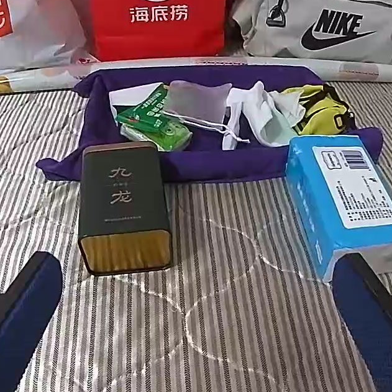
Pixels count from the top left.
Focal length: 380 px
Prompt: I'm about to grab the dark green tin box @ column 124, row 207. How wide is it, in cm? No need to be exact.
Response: 8 cm

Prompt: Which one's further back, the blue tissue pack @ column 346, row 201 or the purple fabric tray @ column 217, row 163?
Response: the purple fabric tray

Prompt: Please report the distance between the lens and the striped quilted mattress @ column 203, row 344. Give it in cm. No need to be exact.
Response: 29 cm

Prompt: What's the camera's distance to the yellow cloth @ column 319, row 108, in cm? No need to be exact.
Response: 48 cm

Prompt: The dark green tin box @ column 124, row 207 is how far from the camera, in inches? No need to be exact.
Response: 13 in

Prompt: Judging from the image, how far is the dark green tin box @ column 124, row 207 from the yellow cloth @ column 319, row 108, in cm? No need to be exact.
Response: 29 cm

